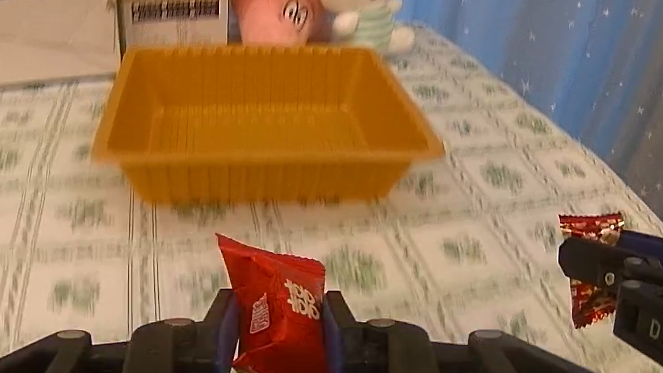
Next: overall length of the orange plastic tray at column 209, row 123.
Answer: 27.7 cm
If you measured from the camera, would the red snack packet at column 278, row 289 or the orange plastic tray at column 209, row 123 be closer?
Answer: the red snack packet
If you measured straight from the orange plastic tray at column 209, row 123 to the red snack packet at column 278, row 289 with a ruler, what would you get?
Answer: 38.8 cm
